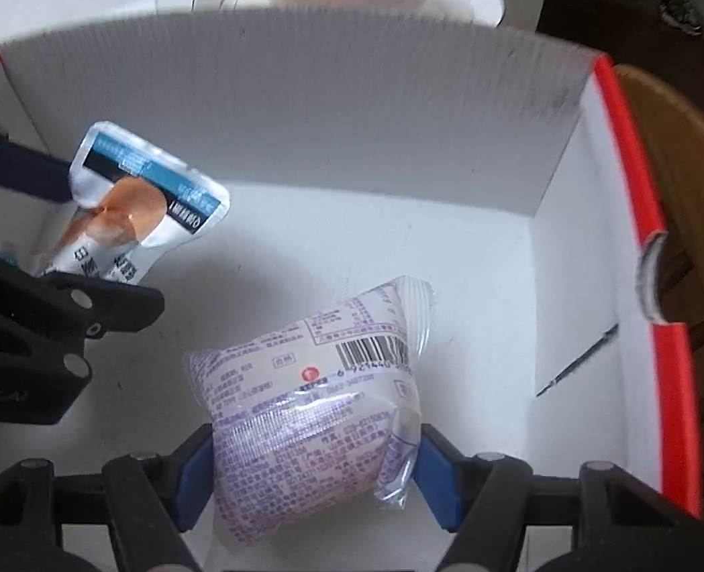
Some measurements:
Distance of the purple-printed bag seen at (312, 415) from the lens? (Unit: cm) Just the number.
12.3
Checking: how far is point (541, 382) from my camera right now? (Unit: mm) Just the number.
205
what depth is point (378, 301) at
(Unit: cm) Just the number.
15.1
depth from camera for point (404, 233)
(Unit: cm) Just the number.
24.7
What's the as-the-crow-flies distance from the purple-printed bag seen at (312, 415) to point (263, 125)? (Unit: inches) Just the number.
5.9
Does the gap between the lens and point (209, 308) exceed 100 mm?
Yes
